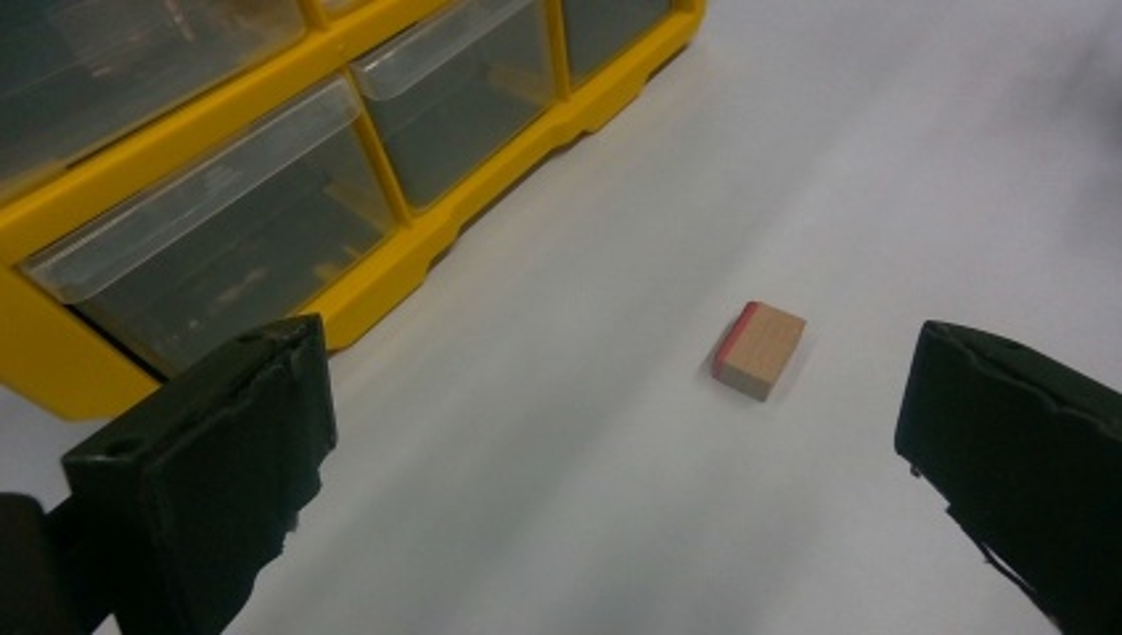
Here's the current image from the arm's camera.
width of the wooden block = 2.6 centimeters
the wooden block span = 3.7 centimeters
